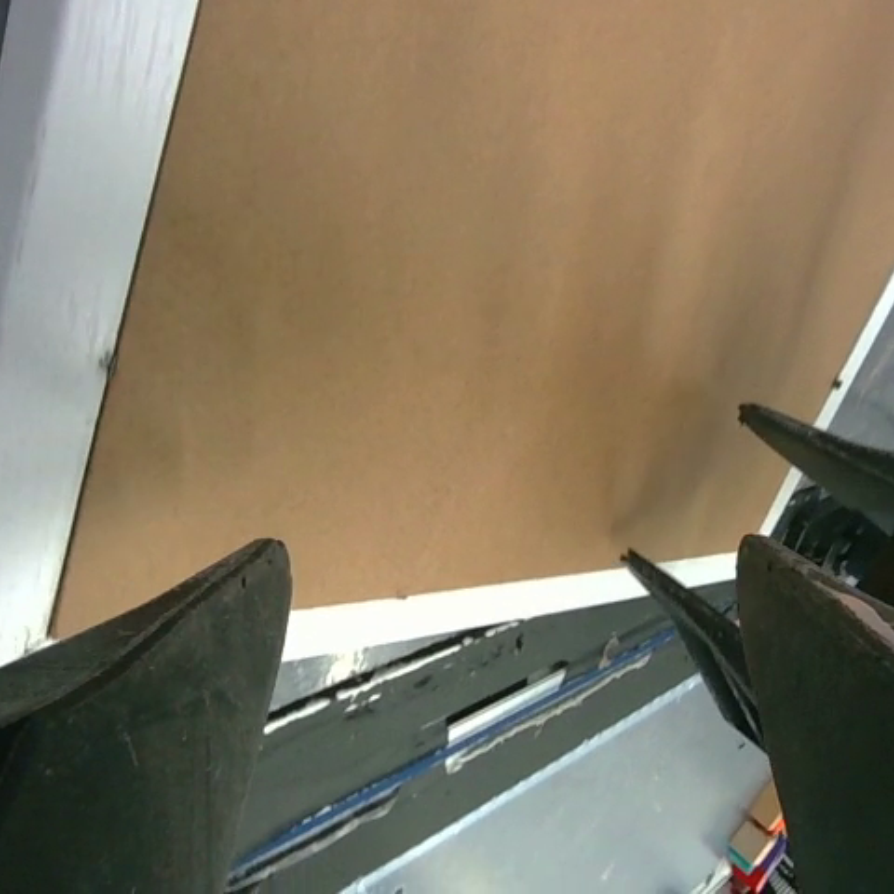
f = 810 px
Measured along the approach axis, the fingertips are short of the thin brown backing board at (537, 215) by 9 cm.
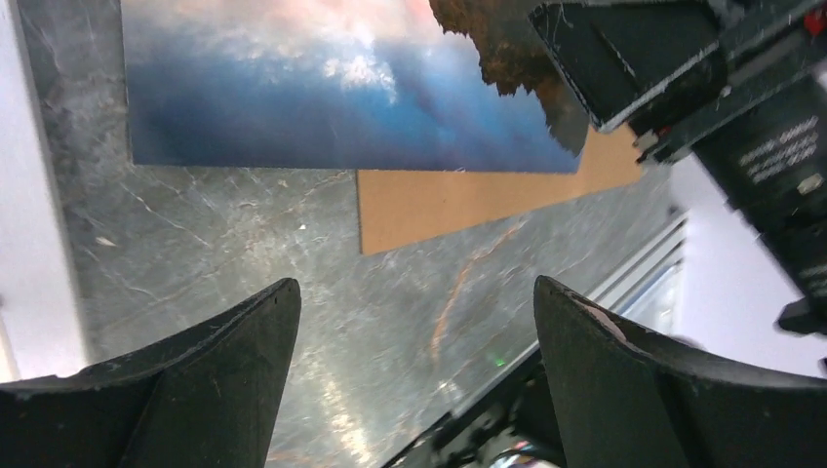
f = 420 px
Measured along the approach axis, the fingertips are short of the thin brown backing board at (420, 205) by 9 cm.
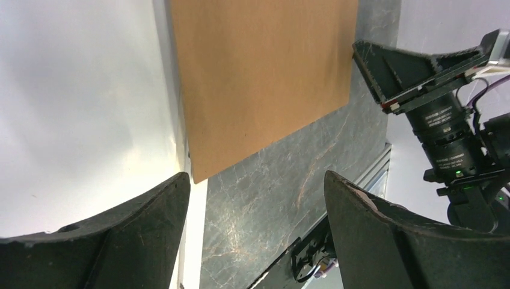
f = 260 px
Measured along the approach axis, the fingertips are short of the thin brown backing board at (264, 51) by 14 cm.
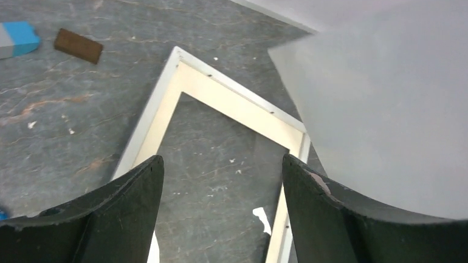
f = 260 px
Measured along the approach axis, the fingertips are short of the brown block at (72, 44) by 26 cm.
